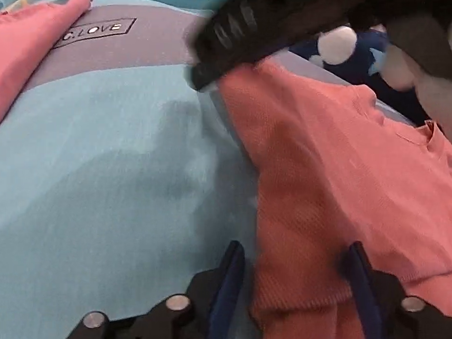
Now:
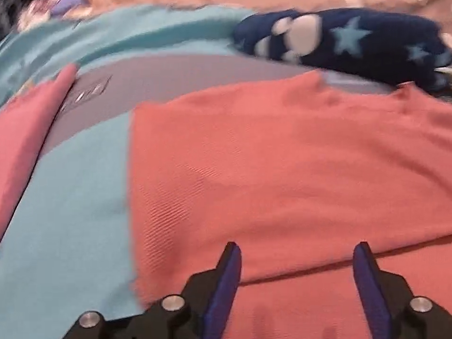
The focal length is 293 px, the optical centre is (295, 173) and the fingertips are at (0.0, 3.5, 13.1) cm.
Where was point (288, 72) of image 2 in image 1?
[334, 79]
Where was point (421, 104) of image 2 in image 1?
[441, 144]
